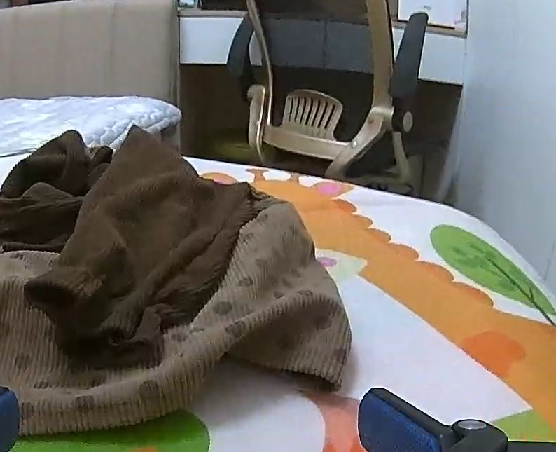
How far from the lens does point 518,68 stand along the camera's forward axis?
1163 millimetres

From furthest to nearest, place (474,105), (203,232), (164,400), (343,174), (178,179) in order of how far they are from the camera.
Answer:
(474,105)
(343,174)
(178,179)
(203,232)
(164,400)

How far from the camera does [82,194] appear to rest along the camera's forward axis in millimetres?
415

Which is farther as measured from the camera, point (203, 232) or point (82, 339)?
point (203, 232)

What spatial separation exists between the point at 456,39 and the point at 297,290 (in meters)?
1.530

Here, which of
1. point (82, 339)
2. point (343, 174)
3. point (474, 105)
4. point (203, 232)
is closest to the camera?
point (82, 339)

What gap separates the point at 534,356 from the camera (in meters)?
0.304

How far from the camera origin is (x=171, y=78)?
1561 millimetres

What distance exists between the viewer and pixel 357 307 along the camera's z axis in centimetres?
35.3

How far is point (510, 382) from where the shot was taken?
0.273m

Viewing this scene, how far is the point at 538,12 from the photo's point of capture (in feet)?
3.316

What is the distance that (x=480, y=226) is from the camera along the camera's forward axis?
1.918 feet

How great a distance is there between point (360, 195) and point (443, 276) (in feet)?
0.651

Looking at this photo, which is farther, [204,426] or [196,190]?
[196,190]

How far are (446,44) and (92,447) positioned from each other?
5.375 feet

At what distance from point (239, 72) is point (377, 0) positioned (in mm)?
526

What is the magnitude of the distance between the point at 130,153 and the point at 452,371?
31.4 cm

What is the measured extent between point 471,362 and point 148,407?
19.1 cm

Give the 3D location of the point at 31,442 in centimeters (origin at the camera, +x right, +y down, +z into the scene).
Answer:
(-11.2, 10.0, 20.7)

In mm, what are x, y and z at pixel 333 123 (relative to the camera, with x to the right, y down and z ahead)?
(151, -269, 1363)

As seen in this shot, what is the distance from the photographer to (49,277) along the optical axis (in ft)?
0.802

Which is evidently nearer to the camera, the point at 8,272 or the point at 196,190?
the point at 8,272

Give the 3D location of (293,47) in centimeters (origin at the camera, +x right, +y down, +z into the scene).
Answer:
(5.8, -53.9, 152.4)
